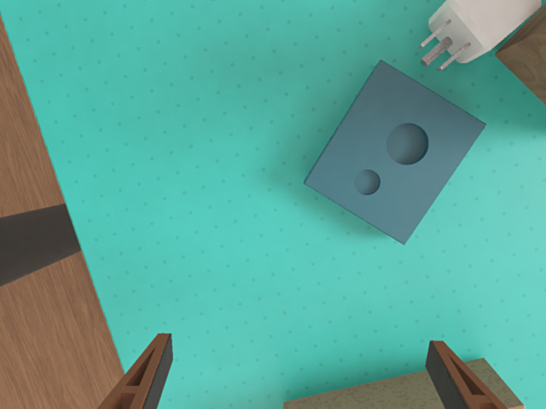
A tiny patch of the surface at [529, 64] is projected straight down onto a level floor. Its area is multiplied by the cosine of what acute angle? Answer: 90 degrees.
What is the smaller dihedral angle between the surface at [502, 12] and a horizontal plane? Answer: 0 degrees.
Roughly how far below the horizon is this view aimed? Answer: 81 degrees.
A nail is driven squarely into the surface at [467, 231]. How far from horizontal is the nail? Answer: 90 degrees.
